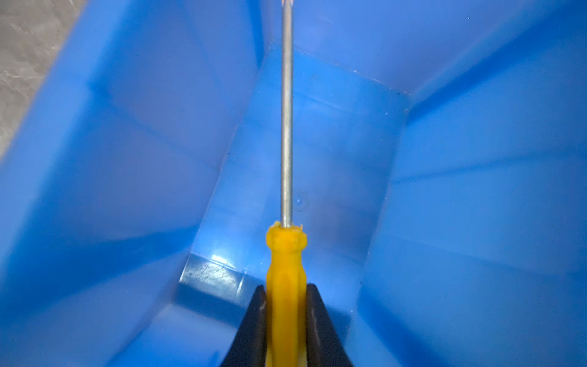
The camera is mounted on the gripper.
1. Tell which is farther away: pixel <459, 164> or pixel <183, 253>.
pixel <183, 253>
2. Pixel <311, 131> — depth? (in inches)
6.6
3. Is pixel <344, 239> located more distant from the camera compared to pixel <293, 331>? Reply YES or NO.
YES
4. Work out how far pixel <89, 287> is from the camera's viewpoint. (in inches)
2.9
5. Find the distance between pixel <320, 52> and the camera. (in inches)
6.5
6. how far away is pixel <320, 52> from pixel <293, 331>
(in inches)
6.9
